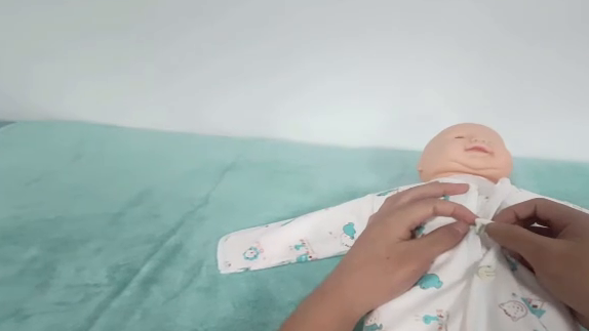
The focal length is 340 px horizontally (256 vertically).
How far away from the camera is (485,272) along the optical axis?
0.192 m

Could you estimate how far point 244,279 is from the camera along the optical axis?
1.137 ft

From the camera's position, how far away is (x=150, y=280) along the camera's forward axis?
36.4 cm

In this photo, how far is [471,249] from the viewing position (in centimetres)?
20.9

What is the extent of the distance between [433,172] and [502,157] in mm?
74

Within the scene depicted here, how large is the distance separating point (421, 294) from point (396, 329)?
36mm

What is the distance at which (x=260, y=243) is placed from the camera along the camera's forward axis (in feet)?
1.143

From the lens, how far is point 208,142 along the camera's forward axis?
0.621 metres

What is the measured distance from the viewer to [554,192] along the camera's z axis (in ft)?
1.165

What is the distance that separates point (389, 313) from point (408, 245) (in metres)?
0.069

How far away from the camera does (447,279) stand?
20.3 cm

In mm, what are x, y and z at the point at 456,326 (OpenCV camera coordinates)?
(96, 133, 176)

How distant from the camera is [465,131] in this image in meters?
0.337

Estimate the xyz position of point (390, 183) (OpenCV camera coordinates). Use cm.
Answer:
(12.4, 2.9, 43.9)

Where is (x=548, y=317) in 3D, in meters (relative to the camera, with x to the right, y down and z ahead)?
(0.154, 0.126, 0.162)

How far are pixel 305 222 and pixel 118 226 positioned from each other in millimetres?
218

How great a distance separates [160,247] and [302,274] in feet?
0.516

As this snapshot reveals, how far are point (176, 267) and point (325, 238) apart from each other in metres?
0.155
